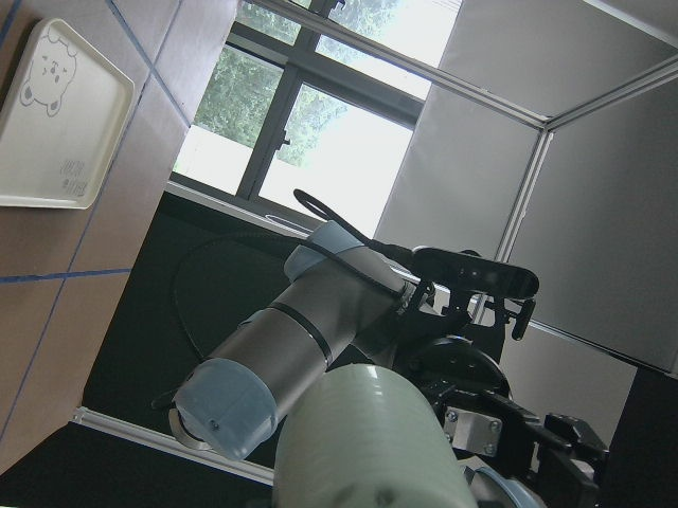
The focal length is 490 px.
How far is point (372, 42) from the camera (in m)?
1.280
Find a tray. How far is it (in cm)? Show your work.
Position in the image: (67, 106)
Endpoints: (29, 205), (91, 45)
Size in the image = √((91 − 29)² + (205 − 45)²) = 172 px
Real size ≈ 22.3 cm
Distance = focal length × real size / size in the image = 490 × 22.3 / 172 = 63.5 cm
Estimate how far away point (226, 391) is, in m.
0.380
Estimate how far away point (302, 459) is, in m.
0.136
